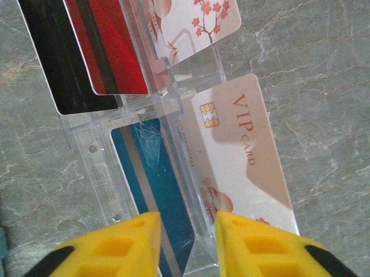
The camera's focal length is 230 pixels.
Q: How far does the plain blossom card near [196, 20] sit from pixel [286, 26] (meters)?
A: 0.152 m
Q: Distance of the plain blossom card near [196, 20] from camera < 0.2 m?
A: yes
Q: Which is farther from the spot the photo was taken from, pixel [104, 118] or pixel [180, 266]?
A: pixel [104, 118]
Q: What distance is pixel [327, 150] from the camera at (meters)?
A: 0.216 m
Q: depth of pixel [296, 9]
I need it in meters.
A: 0.203 m
